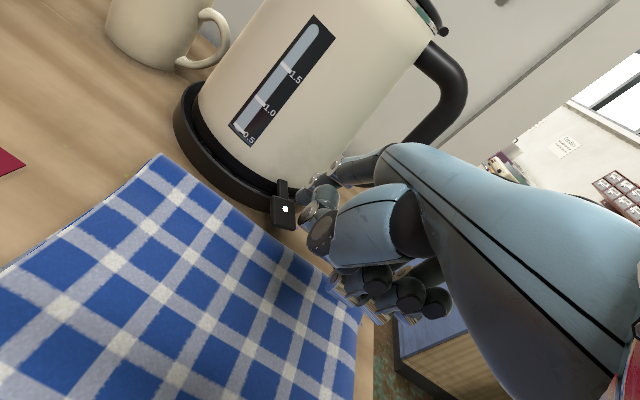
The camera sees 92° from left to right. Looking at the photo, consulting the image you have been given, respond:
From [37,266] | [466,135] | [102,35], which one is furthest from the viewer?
[466,135]

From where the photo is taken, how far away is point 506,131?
1.528ft

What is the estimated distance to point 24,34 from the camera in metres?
0.248

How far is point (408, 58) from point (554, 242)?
0.227 meters

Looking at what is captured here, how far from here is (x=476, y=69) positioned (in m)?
0.438

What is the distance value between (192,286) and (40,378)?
0.083 m

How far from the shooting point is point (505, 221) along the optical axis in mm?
67

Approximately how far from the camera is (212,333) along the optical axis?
196mm

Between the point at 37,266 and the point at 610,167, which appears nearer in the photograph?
the point at 37,266

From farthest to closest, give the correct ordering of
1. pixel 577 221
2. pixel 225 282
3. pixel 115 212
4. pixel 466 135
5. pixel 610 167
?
pixel 610 167
pixel 466 135
pixel 225 282
pixel 115 212
pixel 577 221

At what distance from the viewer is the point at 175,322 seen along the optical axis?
0.186 m

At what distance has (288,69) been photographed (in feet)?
0.773

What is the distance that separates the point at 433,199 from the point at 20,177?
0.230m

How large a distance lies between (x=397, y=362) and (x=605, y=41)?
155.4cm

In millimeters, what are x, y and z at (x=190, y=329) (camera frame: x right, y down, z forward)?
(-79, 79, 189)

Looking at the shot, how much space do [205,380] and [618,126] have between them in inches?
109.45

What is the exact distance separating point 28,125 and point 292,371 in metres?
0.244

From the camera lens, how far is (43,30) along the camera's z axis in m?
0.263

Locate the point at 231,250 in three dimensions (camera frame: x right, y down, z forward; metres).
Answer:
(-0.070, 0.040, 0.244)

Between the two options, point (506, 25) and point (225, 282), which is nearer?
point (225, 282)

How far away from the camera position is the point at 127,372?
156mm

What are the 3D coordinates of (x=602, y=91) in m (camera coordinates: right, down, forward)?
(2.265, -0.870, 2.469)

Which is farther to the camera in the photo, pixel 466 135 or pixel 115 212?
pixel 466 135
